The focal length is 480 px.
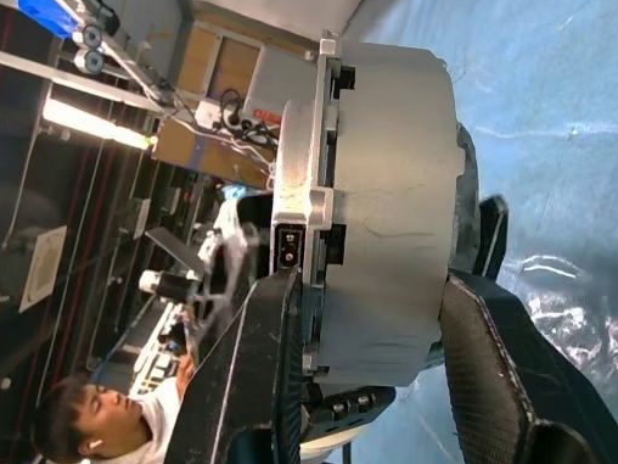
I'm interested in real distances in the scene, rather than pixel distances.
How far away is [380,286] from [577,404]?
0.04 meters

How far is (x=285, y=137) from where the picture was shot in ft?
0.35

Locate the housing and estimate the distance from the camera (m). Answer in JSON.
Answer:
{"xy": [387, 189], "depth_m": 0.095}

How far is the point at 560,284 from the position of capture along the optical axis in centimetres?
19.7

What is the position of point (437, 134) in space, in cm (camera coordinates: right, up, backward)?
(2.6, 2.0, -9.8)

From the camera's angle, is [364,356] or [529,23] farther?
[529,23]

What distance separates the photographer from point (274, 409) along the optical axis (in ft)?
0.20

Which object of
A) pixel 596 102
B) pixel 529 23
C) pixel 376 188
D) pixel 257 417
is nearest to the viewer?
pixel 257 417

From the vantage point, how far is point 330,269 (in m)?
0.10

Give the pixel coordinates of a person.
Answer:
(78,434)

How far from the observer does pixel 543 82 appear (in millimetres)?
250

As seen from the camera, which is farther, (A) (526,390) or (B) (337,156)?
(B) (337,156)

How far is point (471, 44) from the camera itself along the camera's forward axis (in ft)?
1.16

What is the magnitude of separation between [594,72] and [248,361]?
218 millimetres

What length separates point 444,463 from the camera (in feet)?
0.76

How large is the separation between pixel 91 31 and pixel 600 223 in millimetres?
783

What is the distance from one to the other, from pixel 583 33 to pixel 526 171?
0.07 metres

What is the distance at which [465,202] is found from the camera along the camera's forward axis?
0.10m

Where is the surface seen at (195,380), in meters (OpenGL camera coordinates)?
(-0.016, -0.021, -0.069)
